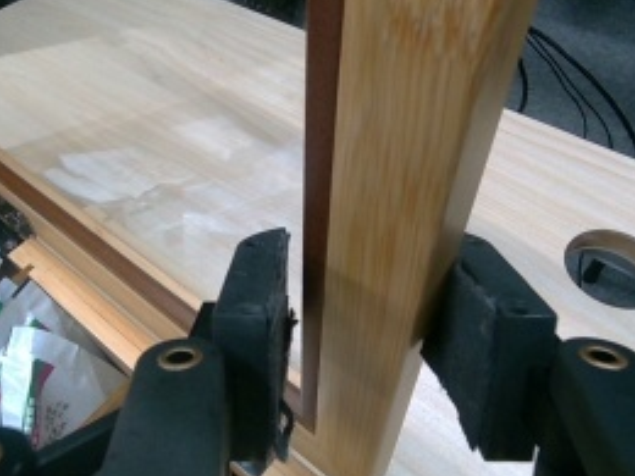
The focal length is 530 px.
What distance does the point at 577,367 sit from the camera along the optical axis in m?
0.068

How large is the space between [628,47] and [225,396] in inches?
67.21

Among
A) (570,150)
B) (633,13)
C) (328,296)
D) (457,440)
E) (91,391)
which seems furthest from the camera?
(633,13)

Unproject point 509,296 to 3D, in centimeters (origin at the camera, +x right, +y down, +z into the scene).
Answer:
(2.8, 0.9, 7.7)

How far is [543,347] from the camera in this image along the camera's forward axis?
74 millimetres

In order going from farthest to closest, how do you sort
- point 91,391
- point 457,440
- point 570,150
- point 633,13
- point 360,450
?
point 633,13 > point 570,150 > point 457,440 > point 91,391 > point 360,450

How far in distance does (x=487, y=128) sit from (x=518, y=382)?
3.6cm

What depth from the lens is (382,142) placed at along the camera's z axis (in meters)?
0.070

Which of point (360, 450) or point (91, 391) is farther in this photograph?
point (91, 391)

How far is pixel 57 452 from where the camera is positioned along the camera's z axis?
62 mm

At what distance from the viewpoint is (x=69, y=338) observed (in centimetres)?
19.3

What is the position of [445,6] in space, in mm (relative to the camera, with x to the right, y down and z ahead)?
(14, -25, 57)

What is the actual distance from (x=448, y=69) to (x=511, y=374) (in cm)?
4.3

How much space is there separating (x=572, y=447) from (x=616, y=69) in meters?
1.585

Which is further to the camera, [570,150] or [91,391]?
[570,150]

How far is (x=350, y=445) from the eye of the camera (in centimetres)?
11.7

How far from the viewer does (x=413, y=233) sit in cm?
7.5

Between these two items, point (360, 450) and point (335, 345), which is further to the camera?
point (360, 450)

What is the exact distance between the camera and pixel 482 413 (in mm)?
78

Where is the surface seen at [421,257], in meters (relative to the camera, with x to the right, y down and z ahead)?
(0.015, 0.003, 0.077)

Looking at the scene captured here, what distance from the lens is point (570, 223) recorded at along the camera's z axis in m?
0.294

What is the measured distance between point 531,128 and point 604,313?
0.139 meters

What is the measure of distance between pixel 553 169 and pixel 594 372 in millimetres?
282
